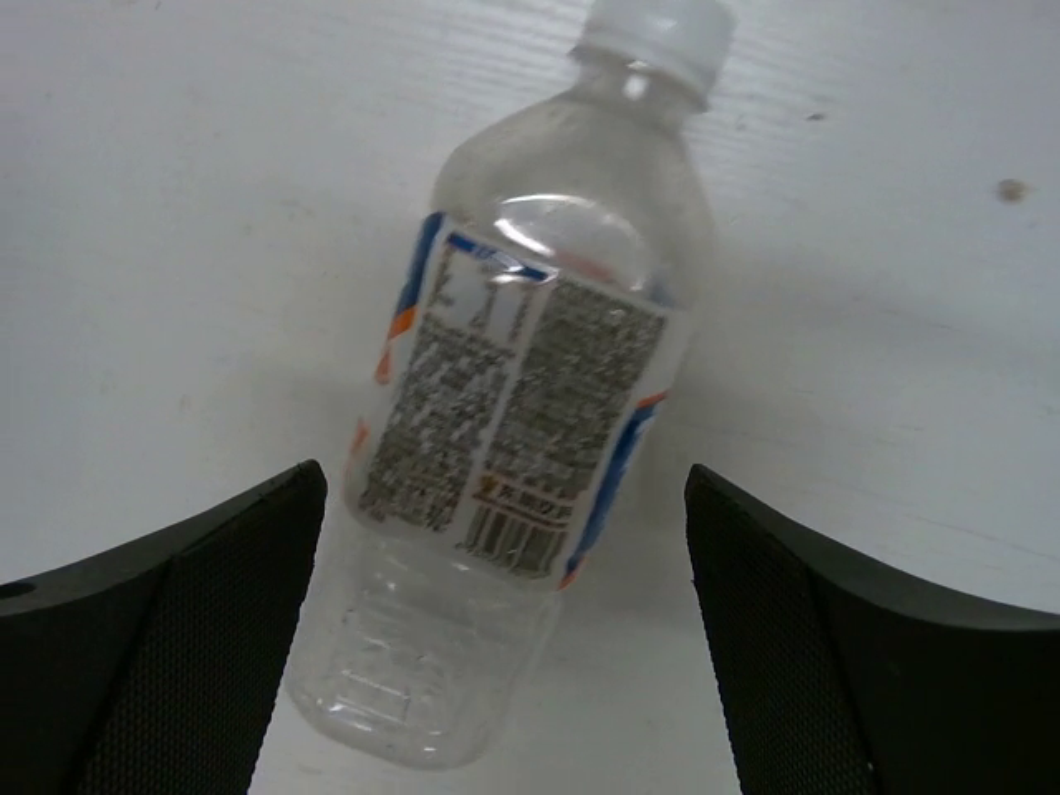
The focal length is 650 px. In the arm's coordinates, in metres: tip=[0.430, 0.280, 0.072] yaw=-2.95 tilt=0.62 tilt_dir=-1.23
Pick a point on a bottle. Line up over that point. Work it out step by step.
Bottle: at (496, 414)
Where the gripper would land: (503, 479)
Offset right in the image ≈ -0.001 m
Offset up in the image ≈ 0.017 m
Image right, in the arm's axes = (cos(yaw), sin(yaw)) = (cos(-2.95), sin(-2.95)) = (-0.982, -0.190)
Image up, in the arm's axes = (-sin(yaw), cos(yaw)) = (0.190, -0.982)
Move = offset right · image right + offset up · image up = -0.001 · (-0.982, -0.190) + 0.017 · (0.190, -0.982) = (0.004, -0.017) m
New position = tip + move = (0.430, 0.280) + (0.004, -0.017) = (0.434, 0.263) m
Distance to move = √(0.004² + (-0.017)²) = 0.017 m
Already lined up (within 0.02 m)? 0.017 < 0.02, so yes
